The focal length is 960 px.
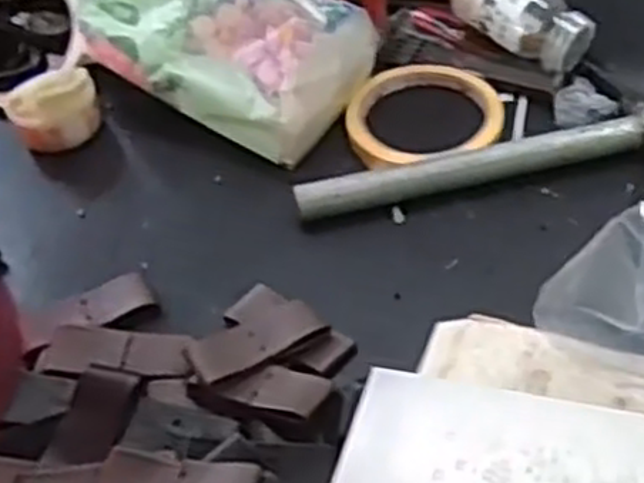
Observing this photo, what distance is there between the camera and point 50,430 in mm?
454

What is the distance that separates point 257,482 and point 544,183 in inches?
9.49

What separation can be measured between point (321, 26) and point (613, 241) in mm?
239

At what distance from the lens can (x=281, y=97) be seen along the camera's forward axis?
21.49 inches

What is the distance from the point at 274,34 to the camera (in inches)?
21.78

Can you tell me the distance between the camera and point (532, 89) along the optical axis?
1.993 ft

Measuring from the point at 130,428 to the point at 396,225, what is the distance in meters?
0.177

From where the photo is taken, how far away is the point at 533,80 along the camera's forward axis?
61.0 centimetres

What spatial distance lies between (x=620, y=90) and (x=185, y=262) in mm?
277

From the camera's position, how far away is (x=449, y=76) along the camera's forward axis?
618 millimetres

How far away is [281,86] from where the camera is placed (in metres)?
0.546

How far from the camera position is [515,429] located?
0.395 metres

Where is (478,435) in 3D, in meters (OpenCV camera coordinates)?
(0.065, 0.079, 0.395)

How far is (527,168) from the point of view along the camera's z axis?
54.8 centimetres

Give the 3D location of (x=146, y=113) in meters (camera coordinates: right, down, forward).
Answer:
(-0.101, -0.079, 0.624)

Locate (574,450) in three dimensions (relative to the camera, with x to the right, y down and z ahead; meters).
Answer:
(0.103, 0.085, 0.383)
